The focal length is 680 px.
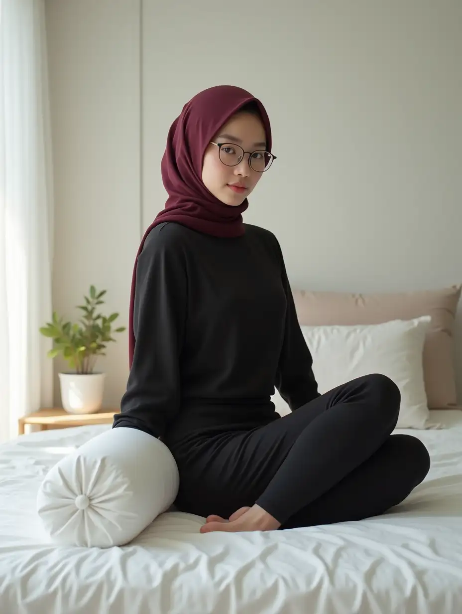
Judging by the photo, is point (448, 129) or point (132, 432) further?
point (448, 129)

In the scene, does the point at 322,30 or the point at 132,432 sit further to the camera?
the point at 322,30

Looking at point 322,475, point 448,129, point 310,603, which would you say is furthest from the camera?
point 448,129

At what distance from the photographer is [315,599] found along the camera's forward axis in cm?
100

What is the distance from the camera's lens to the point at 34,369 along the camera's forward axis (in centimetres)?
305

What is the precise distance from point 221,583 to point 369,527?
33 centimetres

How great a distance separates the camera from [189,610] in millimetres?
994

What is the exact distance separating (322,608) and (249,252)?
0.81 meters

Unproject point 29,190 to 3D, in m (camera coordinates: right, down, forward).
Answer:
(-0.89, -0.51, 2.99)

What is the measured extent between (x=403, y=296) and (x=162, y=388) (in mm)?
1666

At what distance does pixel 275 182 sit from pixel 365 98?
56 cm

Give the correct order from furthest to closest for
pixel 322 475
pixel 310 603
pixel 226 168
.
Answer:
pixel 226 168 → pixel 322 475 → pixel 310 603

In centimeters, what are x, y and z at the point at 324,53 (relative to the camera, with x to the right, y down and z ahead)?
(43, -116, 312)

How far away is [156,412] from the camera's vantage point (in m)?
1.38

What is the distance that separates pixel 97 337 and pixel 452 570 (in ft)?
7.37

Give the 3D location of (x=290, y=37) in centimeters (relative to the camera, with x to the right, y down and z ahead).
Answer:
(27, -124, 313)

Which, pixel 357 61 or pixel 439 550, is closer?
pixel 439 550

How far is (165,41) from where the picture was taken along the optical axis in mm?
3199

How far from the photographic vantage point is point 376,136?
10.2 ft

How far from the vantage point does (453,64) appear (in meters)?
3.04

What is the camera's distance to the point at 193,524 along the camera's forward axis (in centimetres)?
129

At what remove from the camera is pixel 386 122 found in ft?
10.1

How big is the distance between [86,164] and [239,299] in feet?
6.74
